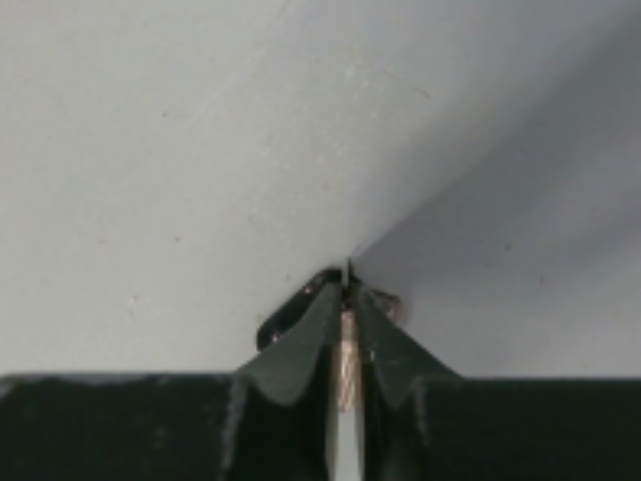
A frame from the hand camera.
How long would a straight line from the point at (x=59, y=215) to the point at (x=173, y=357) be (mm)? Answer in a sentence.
I get 69 millimetres.
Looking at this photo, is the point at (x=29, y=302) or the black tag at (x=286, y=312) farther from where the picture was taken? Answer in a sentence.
The point at (x=29, y=302) is further away.
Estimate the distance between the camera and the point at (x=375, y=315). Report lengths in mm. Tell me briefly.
Depth: 111 millimetres.
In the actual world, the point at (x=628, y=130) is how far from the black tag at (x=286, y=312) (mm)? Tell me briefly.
Roughly 118 millimetres in a straight line.
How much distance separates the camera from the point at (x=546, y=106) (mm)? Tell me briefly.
Around 123 millimetres.
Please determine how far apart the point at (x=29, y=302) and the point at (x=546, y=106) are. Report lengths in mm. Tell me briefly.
Around 206 millimetres.
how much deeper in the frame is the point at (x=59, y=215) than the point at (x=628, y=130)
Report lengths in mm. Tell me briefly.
60 millimetres behind.
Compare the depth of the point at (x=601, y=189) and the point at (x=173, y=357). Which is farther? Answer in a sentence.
The point at (x=173, y=357), it's more distant.
